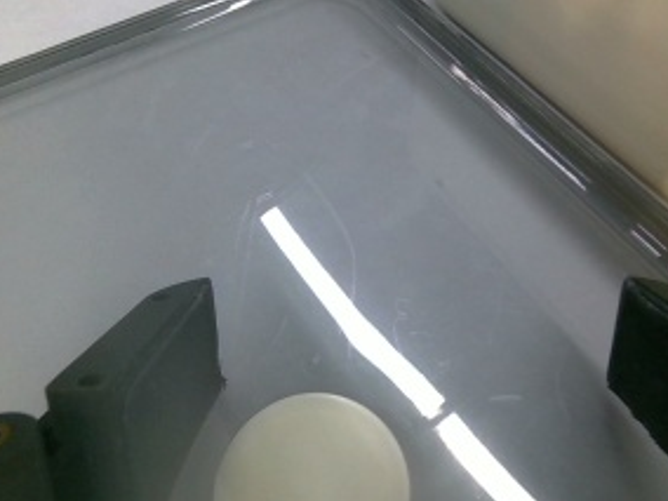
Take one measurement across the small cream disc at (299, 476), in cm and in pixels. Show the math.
Physical size ~ 3.6 cm
Edge pixels: (217, 476), (408, 476)
Size in the image = 408 - 217 = 191 px
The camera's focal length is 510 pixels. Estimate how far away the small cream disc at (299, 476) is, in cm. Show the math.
Depth = focal length * physical size / size in the image = 510 * 3.6 / 191 = 9.6 cm
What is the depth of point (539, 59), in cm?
13.8
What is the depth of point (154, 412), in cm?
6.3
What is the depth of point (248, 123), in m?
0.143
